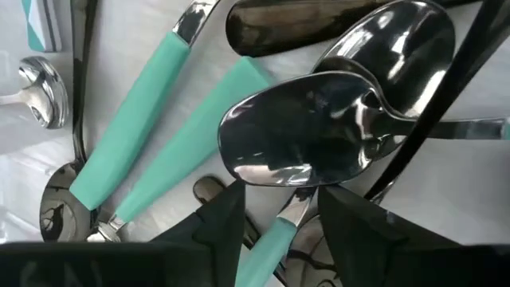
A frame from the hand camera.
Compared with panning right, does panning the camera left carry more or less chance of the thin dark spoon handle at [489, 31] blocking the middle of the view? Return JSON. Answer: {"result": "less"}
In 'from the camera, the teal-green handle at [103, 172] is on the ___ of the thin dark spoon handle at [489, 31]', which option is correct, left or right? Return JSON. Answer: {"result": "left"}
If your eyes travel down the frame, which of the thin dark spoon handle at [489, 31] or the teal-green handle at [103, 172] is the final one they meet? Return JSON. Answer: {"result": "the teal-green handle"}
With only the camera's flash as light, would the teal-green handle at [103, 172] receive less flash light than the thin dark spoon handle at [489, 31]? Return JSON. Answer: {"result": "yes"}
